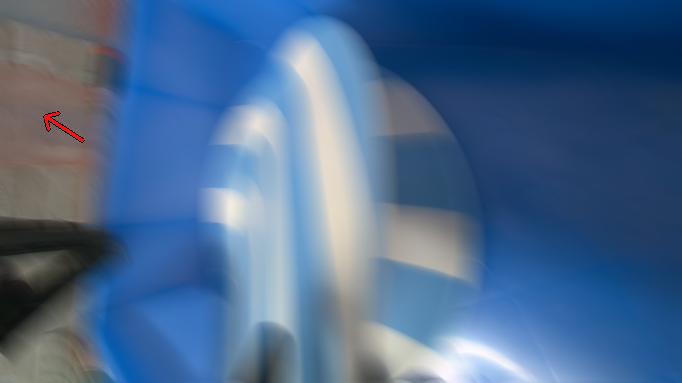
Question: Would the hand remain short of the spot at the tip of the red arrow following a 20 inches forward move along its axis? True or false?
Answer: False

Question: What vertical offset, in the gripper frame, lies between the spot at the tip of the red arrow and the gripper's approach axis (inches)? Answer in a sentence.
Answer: From the hand camera's perspective, the spot at the tip of the red arrow is offset from the gripper centerline by 0.8 inches up.

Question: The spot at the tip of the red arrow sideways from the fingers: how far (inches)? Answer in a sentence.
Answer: The lateral move that lines the hand up with the spot at the tip of the red arrow is 8.6 inches left.

